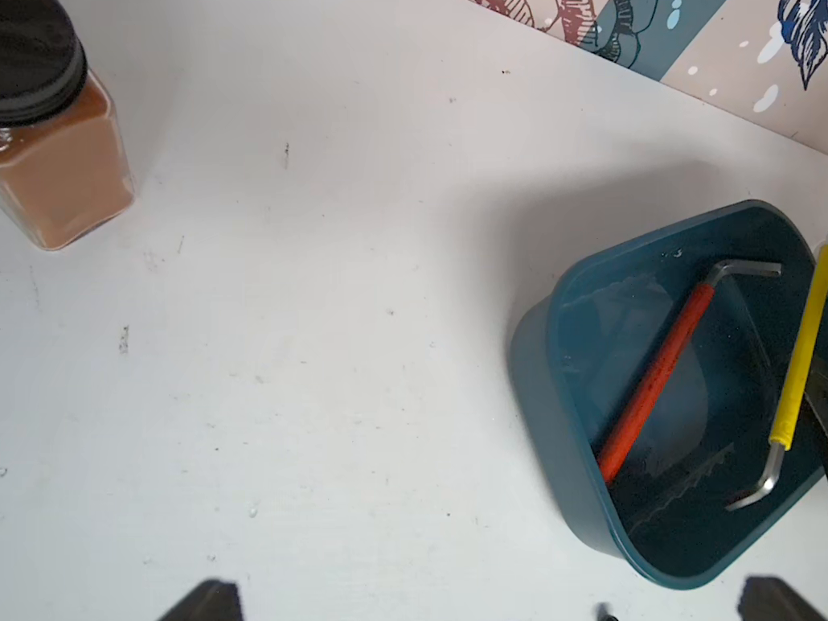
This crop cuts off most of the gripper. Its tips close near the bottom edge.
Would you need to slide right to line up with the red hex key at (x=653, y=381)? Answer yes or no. yes
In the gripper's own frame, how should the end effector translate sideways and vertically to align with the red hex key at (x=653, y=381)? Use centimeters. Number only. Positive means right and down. [10.5, 12.0]
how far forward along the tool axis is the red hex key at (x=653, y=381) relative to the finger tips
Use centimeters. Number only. 22.8
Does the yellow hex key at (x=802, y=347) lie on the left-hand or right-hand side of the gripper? right
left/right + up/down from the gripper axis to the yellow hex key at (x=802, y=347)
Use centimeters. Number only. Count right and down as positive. [16.6, 6.8]
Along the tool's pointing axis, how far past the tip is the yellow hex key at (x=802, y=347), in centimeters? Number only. 18.4
